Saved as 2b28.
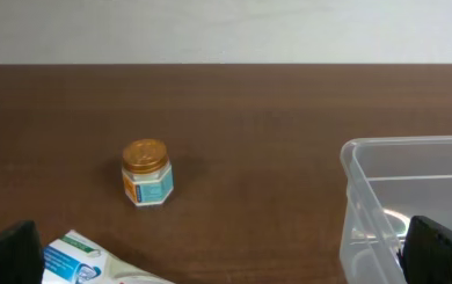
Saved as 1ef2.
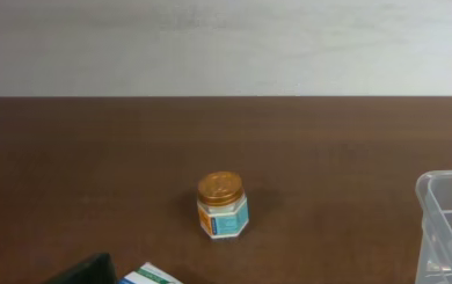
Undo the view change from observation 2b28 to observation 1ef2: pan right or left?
Right
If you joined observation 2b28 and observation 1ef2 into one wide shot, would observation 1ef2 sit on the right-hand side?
No
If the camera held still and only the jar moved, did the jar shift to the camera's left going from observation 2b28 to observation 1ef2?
No
